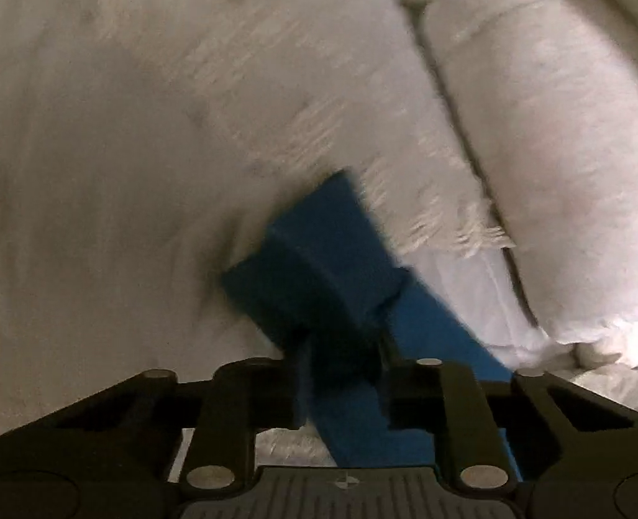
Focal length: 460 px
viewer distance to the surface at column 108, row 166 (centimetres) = 13
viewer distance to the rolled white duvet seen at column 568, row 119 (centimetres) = 25
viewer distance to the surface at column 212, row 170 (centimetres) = 16
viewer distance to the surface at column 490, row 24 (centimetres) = 29
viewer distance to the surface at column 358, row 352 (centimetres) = 14
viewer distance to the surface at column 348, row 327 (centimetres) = 14
